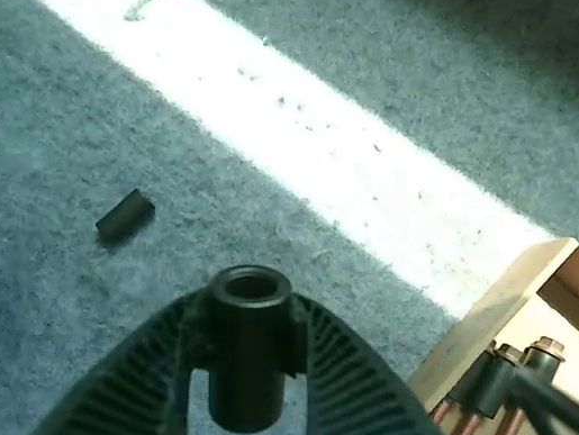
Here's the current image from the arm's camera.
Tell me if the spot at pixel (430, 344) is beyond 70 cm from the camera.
No
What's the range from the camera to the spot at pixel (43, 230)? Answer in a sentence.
The spot at pixel (43, 230) is at a depth of 0.315 m.
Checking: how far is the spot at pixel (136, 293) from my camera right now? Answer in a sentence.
In camera coordinates, the spot at pixel (136, 293) has a depth of 0.314 m.
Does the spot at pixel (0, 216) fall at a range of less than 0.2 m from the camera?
No
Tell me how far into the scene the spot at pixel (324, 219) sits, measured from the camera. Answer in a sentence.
The camera is separated from the spot at pixel (324, 219) by 0.331 m.
